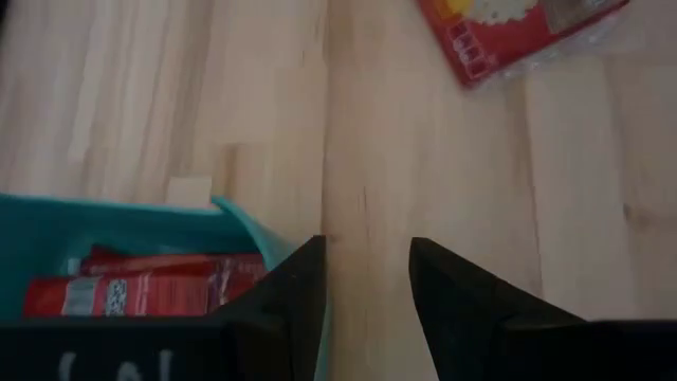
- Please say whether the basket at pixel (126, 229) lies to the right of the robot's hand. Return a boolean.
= false
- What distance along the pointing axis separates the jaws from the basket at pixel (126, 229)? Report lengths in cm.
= 12.0
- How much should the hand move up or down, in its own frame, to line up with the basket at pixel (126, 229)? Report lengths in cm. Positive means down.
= 5.0
